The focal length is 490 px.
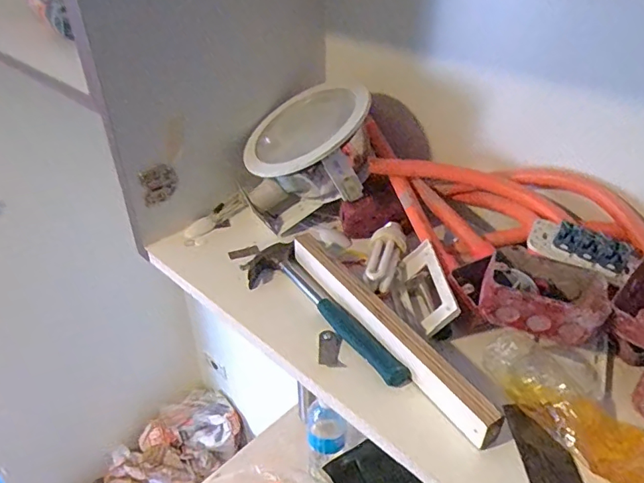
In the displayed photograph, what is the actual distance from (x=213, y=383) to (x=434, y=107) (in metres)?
1.447

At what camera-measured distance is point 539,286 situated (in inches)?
18.69

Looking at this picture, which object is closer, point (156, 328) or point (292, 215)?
point (292, 215)

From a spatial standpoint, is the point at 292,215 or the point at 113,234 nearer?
the point at 292,215

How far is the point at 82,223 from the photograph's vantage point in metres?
1.269

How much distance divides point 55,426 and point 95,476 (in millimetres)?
224

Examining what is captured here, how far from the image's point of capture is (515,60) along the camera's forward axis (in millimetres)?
646

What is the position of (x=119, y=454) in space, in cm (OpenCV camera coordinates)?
(-72.1, 76.0, 174.7)

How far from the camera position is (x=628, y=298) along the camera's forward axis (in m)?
0.465

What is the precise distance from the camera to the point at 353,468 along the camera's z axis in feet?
2.944

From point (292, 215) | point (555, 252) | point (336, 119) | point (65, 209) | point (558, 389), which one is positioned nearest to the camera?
point (558, 389)

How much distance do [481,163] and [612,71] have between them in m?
0.195

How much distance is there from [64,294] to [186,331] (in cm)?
39.8

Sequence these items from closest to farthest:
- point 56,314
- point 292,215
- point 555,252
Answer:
point 555,252
point 292,215
point 56,314

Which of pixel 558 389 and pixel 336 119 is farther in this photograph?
pixel 336 119

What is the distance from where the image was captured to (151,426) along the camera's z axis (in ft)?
5.868

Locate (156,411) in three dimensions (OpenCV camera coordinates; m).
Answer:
(-0.607, 0.623, 1.801)

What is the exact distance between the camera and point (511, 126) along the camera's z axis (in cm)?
68.7

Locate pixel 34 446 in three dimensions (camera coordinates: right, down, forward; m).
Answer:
(-1.008, 0.718, 1.715)

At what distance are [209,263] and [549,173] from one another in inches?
17.90

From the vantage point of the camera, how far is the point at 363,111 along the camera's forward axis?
0.594 m

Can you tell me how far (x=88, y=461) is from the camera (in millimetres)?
1746

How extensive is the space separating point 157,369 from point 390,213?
4.506 ft
